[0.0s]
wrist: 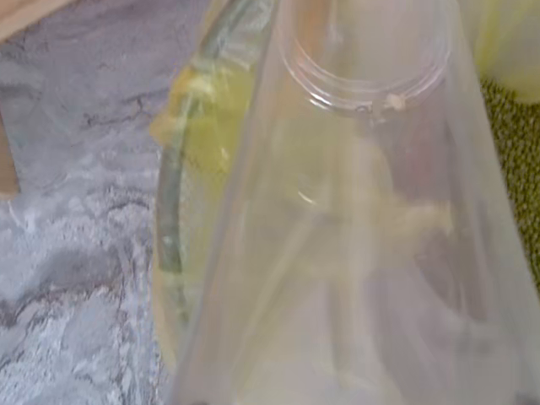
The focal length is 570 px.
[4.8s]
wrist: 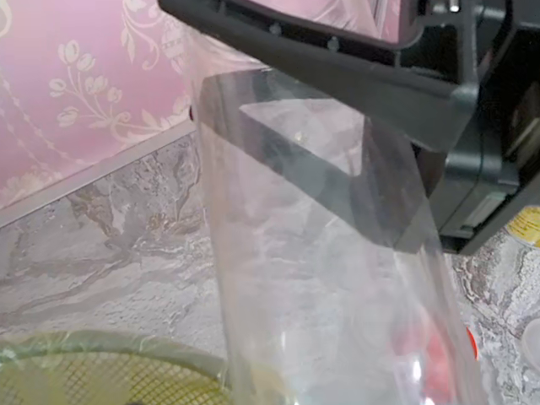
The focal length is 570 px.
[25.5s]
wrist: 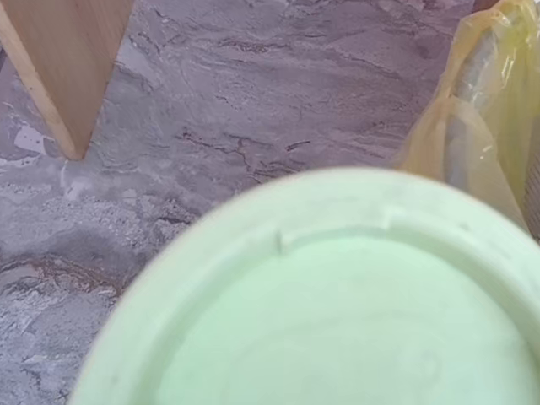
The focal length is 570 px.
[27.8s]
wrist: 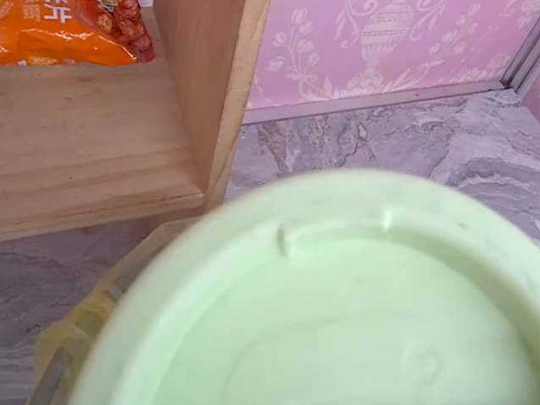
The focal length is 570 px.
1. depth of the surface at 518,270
7.9 cm
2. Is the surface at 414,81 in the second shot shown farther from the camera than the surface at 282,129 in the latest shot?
no
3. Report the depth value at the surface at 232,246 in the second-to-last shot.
8.2 cm
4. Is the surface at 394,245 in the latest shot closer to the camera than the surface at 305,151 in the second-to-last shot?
yes
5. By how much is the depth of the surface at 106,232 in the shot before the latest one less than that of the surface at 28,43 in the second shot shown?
7.9 cm
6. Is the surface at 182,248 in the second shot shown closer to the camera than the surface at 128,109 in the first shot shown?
no
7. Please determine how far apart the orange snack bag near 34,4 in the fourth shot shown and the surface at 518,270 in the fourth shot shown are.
41.2 cm
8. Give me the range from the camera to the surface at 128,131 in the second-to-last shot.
54.1 cm
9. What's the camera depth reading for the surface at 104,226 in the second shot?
64.0 cm
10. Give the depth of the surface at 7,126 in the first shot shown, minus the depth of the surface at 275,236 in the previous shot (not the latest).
49.6 cm
